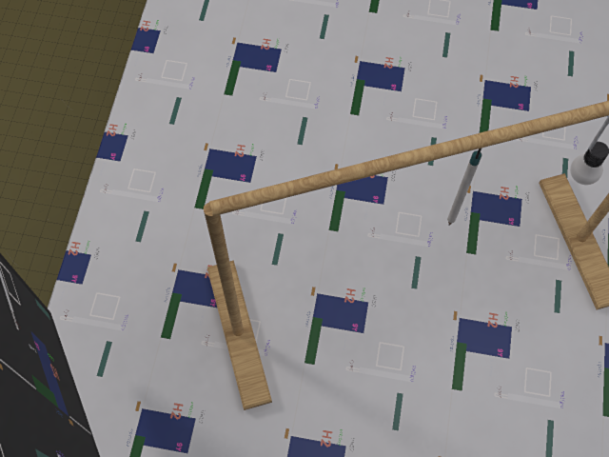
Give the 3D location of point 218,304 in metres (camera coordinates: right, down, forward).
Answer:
(-0.092, 0.080, 0.883)

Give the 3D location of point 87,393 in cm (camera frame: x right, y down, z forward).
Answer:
(-22.4, 17.0, 85.5)

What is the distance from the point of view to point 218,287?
0.89m

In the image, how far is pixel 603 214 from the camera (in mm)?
851

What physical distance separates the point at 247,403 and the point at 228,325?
8.5 centimetres

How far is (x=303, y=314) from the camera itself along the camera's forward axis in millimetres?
891

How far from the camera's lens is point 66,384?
73.1cm

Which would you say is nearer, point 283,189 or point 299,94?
point 283,189

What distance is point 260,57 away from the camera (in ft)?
3.37

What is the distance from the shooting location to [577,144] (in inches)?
38.59

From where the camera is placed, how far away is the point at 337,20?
1.05 m

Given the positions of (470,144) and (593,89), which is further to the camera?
(593,89)

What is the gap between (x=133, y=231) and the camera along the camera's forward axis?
93.0 centimetres

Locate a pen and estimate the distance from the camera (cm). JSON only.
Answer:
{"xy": [463, 187], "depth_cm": 69.7}

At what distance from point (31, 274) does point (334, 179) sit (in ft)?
3.66

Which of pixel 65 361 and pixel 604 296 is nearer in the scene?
pixel 65 361

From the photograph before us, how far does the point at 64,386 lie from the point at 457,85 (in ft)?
1.91

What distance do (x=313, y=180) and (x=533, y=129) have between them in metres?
0.17
